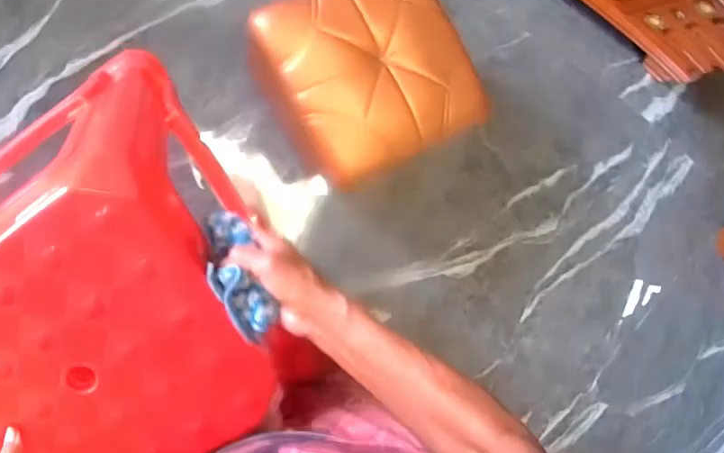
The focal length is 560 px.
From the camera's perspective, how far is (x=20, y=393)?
417 millimetres

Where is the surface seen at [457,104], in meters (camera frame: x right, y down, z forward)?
(0.171, -0.213, 0.946)

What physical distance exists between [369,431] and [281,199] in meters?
3.389

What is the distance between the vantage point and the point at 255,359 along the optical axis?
0.488 meters

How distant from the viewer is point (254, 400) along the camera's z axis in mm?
504

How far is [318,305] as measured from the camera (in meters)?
0.450

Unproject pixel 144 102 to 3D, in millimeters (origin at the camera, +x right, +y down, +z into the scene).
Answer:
(-270, -165, 663)

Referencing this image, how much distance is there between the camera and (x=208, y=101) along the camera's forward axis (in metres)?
1.163

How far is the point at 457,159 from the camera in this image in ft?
4.308

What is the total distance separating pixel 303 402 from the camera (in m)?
0.623

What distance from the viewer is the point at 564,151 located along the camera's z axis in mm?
1435

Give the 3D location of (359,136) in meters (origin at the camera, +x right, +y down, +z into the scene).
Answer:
(0.000, -0.145, 0.893)

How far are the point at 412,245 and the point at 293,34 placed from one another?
58.5 cm

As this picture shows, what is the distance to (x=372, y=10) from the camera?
890 mm
